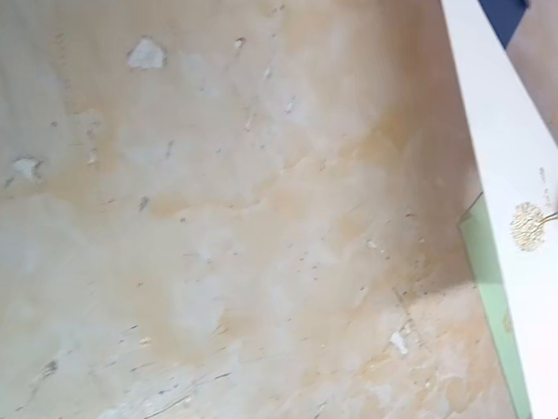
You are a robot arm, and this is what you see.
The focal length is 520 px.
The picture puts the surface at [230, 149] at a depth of 25 centimetres.
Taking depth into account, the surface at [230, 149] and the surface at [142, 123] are 4 centimetres apart.
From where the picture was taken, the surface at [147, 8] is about 22 centimetres away.
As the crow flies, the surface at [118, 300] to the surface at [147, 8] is 10 centimetres.
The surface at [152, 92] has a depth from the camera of 22 centimetres.
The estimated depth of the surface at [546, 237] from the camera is 25 centimetres.
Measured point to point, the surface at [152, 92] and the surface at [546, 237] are 19 centimetres apart.
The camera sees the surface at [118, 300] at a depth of 22 centimetres.
